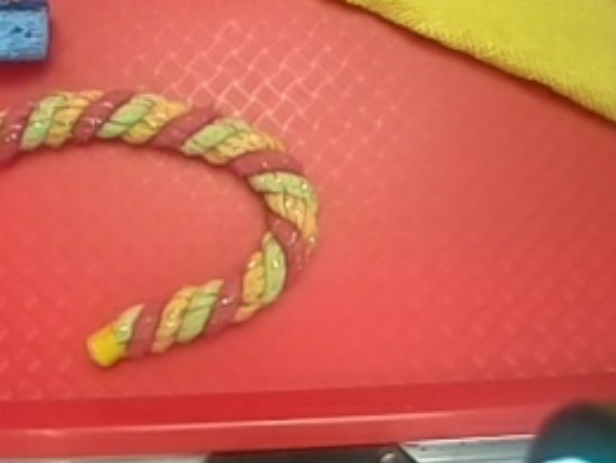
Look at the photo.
the spot at (20, 315) distance to camera: 282 mm.
camera depth of the spot at (364, 67): 302 mm.
camera range to the red textured plastic tray @ (239, 400): 286 mm.
sensor-to-spot at (369, 390) distance: 292 mm.
the spot at (477, 291) distance to camera: 301 mm.
estimated depth of the spot at (90, 329): 284 mm.
